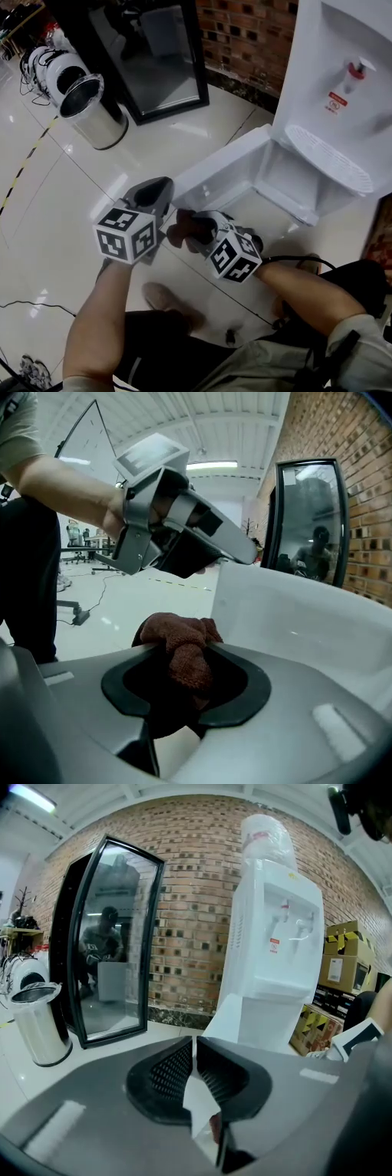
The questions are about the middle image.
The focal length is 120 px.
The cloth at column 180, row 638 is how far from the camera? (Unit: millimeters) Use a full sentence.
The image puts the cloth at column 180, row 638 at a depth of 68 mm.
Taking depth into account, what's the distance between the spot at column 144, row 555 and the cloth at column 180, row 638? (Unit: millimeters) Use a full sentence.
The direct distance between the spot at column 144, row 555 and the cloth at column 180, row 638 works out to 96 mm.
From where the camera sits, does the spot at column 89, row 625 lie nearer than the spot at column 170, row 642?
no
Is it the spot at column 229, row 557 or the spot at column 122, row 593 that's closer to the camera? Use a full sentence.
Out of the spot at column 229, row 557 and the spot at column 122, row 593, closest to the camera is the spot at column 229, row 557.
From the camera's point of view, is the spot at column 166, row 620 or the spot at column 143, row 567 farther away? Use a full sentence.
Between the spot at column 143, row 567 and the spot at column 166, row 620, the greater distance from the camera belongs to the spot at column 143, row 567.
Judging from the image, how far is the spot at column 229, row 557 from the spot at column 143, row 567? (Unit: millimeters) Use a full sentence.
The actual distance between the spot at column 229, row 557 and the spot at column 143, row 567 is close to 99 mm.
